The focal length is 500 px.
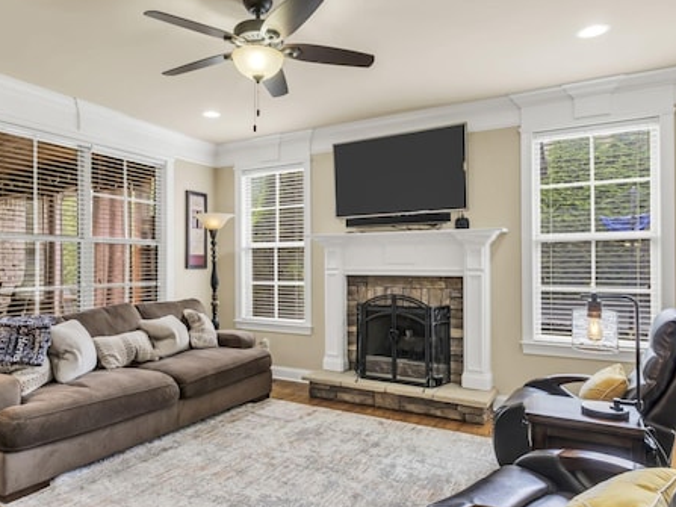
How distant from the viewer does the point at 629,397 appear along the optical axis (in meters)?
2.75

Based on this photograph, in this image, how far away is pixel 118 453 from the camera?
331 cm

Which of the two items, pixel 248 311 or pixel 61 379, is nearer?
pixel 61 379

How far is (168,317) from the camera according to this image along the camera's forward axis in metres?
4.51

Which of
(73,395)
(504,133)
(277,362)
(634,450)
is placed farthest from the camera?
(277,362)

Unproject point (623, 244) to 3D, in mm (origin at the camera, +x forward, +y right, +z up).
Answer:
(4153, 2250, 70)

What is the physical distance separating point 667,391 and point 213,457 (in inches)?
103

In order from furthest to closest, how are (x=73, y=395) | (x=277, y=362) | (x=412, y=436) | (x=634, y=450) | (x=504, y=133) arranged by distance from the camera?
(x=277, y=362), (x=504, y=133), (x=412, y=436), (x=73, y=395), (x=634, y=450)

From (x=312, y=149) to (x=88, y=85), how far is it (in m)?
2.29

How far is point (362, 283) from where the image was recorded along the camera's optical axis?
510 centimetres

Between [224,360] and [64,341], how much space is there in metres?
1.29

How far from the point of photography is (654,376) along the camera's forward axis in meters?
2.45

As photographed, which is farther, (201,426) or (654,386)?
(201,426)

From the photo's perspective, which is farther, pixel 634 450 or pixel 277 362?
pixel 277 362

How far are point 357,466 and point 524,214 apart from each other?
2.55 metres

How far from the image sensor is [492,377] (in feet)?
14.8

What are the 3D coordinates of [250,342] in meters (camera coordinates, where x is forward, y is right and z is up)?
(4.83, -0.86, -0.87)

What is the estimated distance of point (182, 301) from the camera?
4951mm

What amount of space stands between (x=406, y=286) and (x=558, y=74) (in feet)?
7.10

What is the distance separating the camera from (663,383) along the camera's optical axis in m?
2.42

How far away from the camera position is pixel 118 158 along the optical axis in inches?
193

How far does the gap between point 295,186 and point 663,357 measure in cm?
395

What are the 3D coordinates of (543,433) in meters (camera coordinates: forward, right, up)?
(2.41, 0.95, -0.84)
